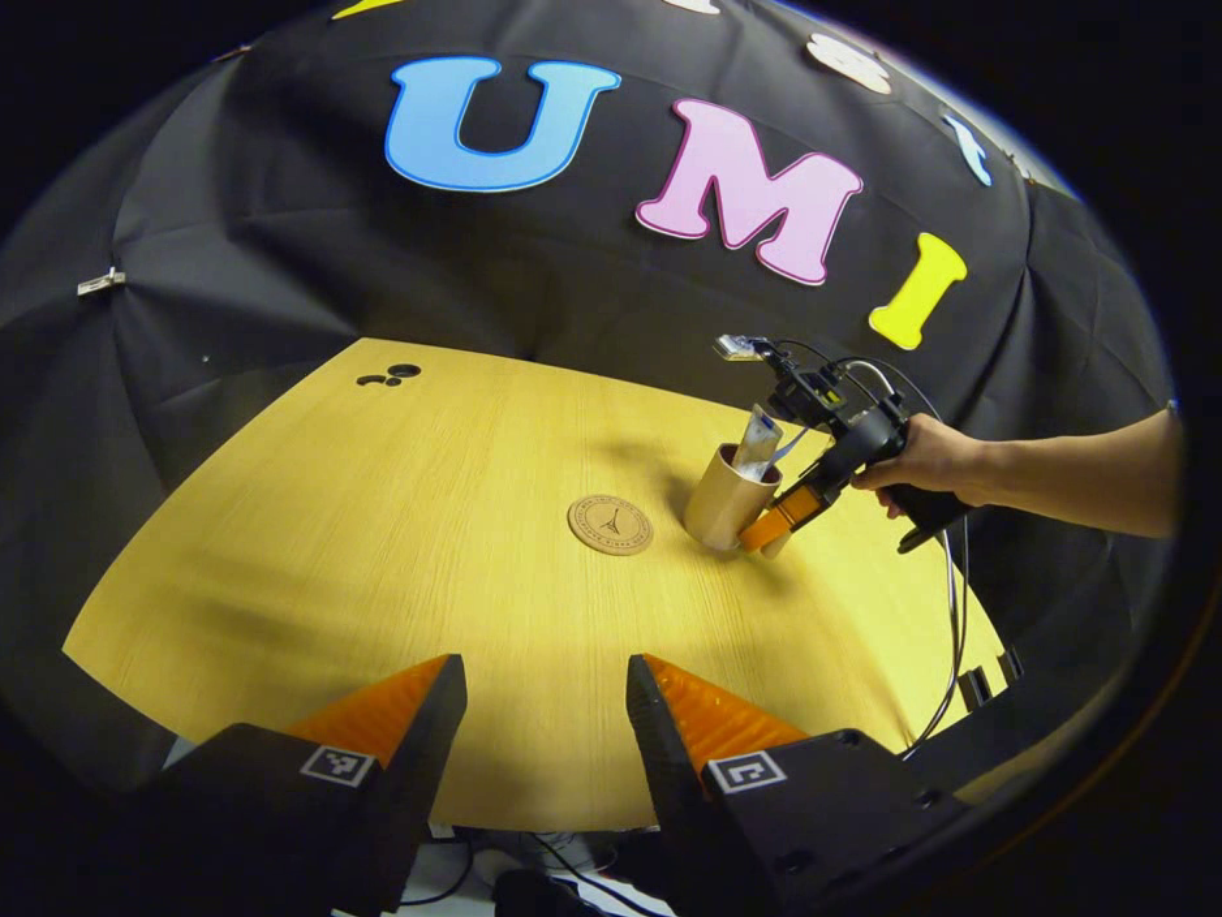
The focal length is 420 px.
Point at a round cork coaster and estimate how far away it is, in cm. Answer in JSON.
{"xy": [611, 524], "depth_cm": 39.8}
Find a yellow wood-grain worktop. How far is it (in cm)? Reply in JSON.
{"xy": [400, 547], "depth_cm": 32.0}
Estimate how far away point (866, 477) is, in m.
0.273
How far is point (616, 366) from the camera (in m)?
0.679
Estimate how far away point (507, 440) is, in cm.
48.4
